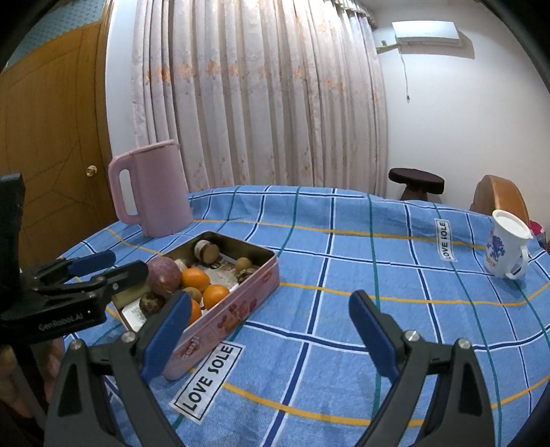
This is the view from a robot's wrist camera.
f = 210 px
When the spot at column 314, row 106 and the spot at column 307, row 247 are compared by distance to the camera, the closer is the spot at column 307, row 247.
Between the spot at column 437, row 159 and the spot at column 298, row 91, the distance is 1.79 metres.
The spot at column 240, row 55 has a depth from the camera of 0.94 metres.
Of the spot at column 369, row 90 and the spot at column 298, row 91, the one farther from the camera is the spot at column 369, row 90.
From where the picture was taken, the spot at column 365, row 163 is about 1.90 metres away.
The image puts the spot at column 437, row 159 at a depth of 1.69 metres.
